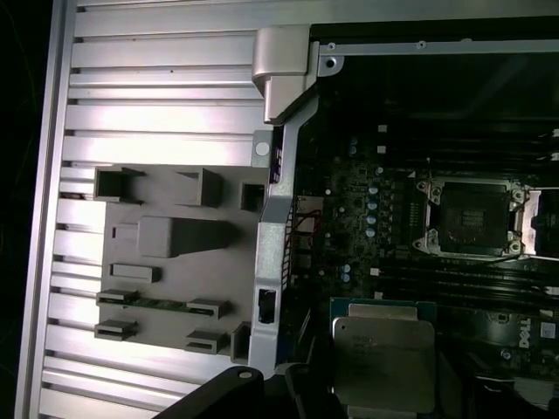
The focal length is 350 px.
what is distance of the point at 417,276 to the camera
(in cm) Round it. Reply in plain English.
Looks like 29 centimeters.
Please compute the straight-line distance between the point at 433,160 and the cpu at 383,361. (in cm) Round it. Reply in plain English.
Straight line: 22 centimeters.
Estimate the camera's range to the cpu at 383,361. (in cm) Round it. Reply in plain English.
About 12 centimeters.
